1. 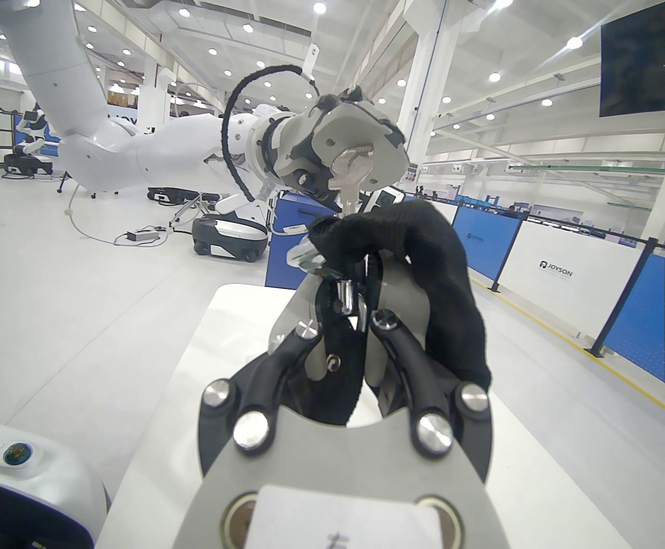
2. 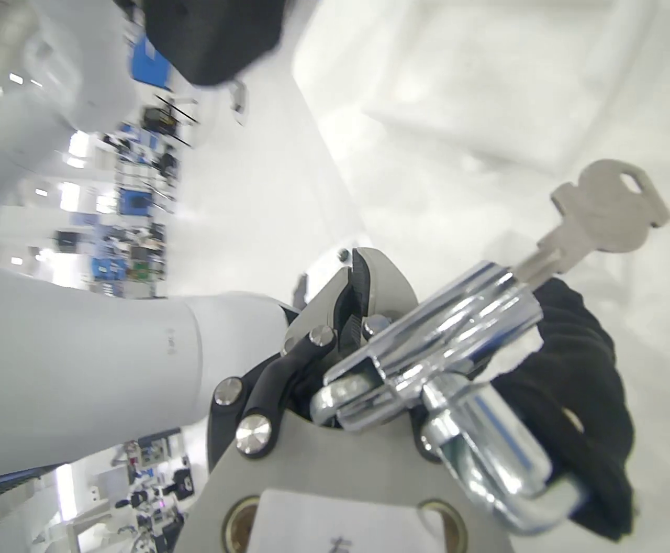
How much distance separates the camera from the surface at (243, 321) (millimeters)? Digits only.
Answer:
462
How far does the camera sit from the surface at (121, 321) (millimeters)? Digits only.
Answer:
335
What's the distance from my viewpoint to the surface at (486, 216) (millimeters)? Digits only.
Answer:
263
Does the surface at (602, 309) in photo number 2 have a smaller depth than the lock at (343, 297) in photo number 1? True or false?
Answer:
false
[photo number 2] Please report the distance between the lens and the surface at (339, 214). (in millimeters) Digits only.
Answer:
1422
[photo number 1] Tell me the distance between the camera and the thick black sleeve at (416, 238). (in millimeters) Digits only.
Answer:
84
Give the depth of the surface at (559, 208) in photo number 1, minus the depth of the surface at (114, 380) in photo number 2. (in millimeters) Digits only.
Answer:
4491
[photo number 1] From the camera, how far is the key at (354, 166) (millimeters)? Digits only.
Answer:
147
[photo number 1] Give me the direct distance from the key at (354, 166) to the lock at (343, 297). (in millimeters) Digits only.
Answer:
83
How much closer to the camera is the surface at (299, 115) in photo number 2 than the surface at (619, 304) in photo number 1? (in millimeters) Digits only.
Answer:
471
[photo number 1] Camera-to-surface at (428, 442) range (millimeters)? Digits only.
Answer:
56
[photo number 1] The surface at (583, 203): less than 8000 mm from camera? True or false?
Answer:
true
